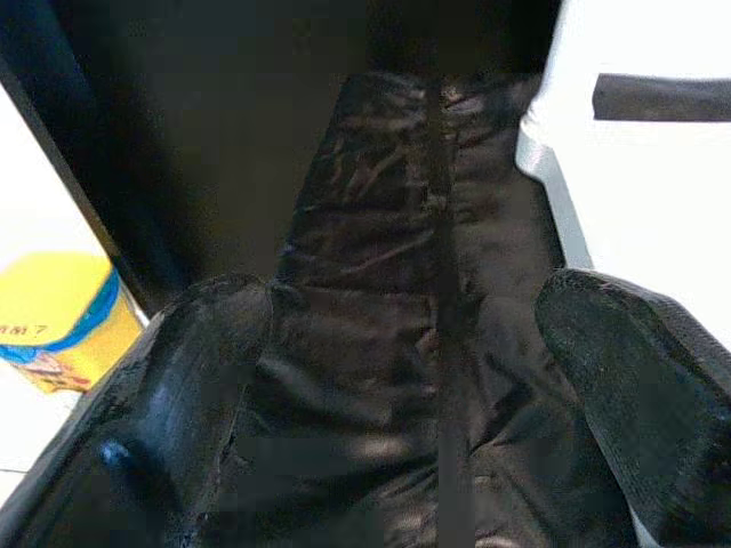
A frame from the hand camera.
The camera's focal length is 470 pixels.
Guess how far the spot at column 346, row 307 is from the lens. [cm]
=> About 26.4 cm
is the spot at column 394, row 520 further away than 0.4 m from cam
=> Nope
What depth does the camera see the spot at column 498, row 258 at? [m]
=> About 0.290 m
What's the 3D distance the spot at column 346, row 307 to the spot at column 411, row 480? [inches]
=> About 4.0 in
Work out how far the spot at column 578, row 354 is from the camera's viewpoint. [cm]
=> About 9.0 cm
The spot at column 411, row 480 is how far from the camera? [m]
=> About 0.199 m
